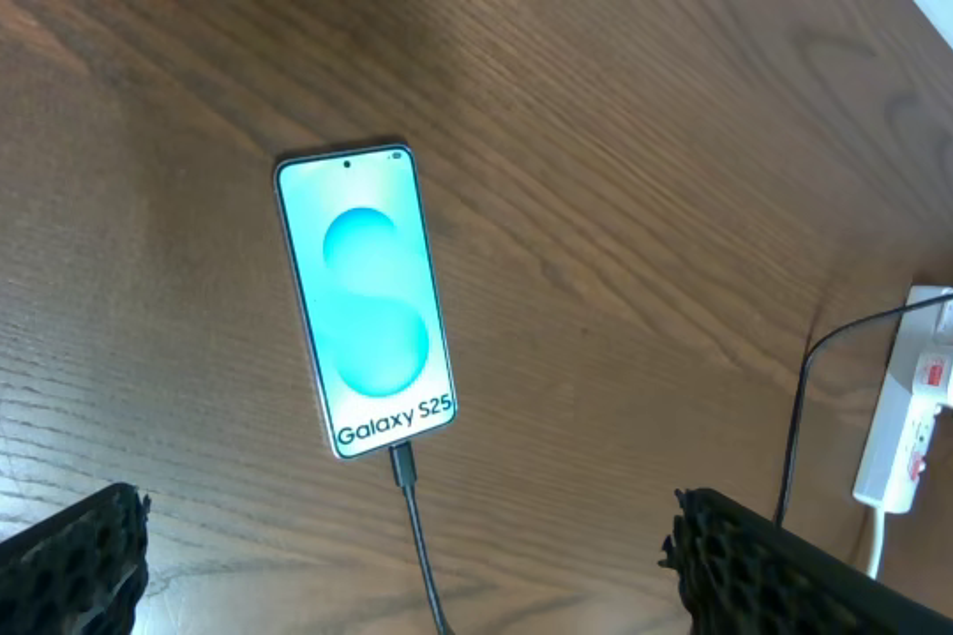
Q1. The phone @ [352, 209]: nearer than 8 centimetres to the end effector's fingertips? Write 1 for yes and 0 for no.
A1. 0

